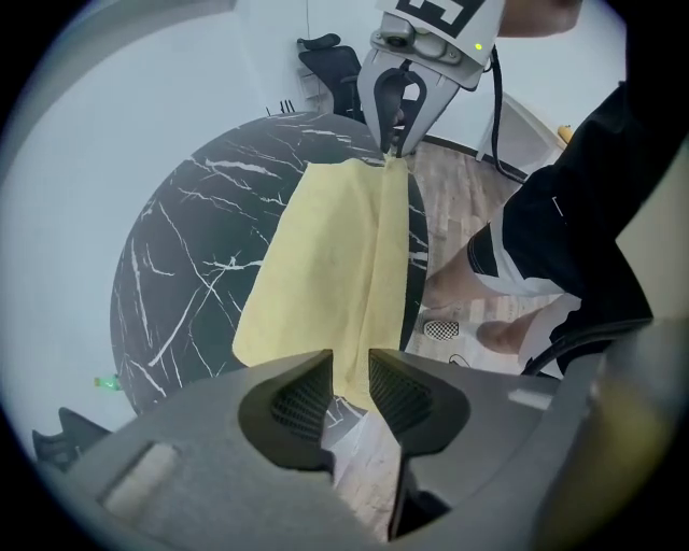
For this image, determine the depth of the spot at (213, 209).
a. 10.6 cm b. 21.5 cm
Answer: b
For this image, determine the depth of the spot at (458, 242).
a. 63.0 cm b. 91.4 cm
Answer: b
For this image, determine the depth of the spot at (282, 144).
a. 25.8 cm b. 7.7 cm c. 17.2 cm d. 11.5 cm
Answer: a
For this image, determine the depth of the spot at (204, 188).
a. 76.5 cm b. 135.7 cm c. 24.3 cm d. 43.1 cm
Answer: c
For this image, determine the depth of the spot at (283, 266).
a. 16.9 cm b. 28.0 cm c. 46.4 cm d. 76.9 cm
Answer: a
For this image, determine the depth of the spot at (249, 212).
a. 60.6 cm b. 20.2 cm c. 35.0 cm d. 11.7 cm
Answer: b
